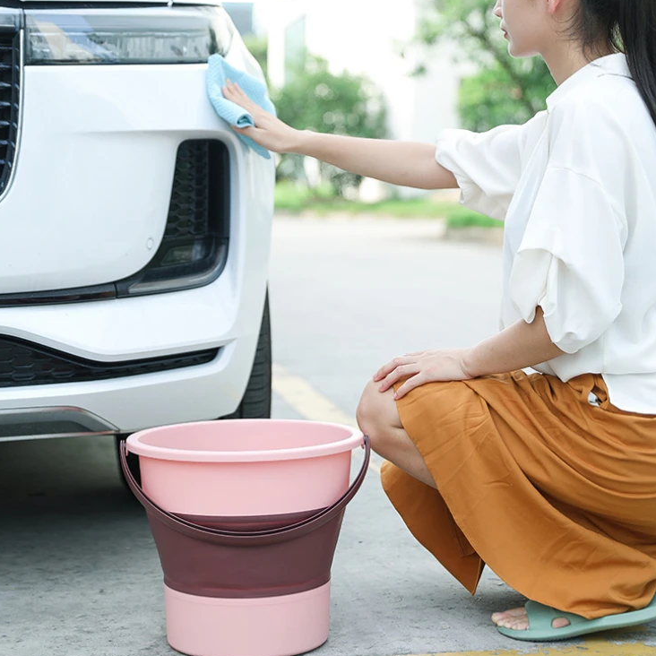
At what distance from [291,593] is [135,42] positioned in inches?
45.9

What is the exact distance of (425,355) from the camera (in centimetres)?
228

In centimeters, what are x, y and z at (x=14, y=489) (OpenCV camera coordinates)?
(-91, 47, 327)

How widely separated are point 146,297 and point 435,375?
0.65m

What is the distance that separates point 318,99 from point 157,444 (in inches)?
998

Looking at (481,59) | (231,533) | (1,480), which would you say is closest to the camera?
(231,533)

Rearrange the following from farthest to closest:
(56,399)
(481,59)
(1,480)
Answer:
(481,59), (1,480), (56,399)

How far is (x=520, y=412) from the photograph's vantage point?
85.1 inches

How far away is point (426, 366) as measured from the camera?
2232 millimetres

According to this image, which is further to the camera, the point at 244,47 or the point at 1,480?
the point at 1,480

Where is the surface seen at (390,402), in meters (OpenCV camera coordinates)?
(0.12, 0.15, 2.25)

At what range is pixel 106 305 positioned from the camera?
7.78ft

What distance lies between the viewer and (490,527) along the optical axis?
215 centimetres

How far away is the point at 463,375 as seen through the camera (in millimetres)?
2218

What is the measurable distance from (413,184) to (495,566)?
959 millimetres

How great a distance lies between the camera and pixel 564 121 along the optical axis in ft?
6.81

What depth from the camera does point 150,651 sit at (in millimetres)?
2113

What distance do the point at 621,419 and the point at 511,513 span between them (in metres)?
0.27

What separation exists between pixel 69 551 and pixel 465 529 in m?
1.05

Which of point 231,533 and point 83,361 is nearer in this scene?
point 231,533

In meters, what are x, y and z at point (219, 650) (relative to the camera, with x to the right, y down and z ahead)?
(-0.20, 0.60, 2.07)

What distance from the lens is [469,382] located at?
2.19 m

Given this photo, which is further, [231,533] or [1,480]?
[1,480]
